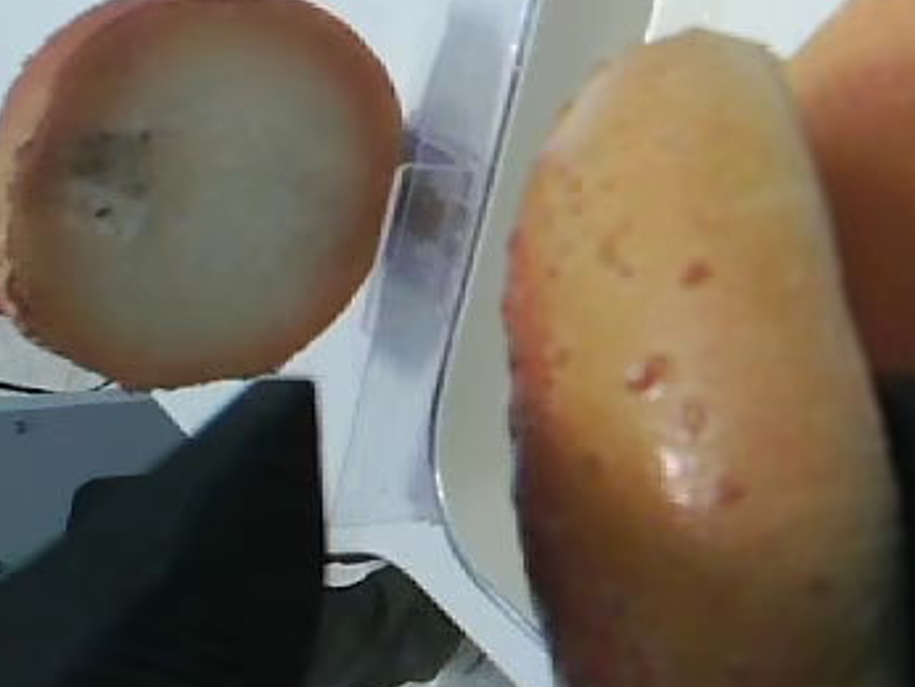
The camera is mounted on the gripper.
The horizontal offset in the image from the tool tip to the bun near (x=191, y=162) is 9 centimetres to the left.
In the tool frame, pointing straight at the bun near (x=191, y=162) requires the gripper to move down.
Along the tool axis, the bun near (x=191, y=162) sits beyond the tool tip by 16 centimetres.
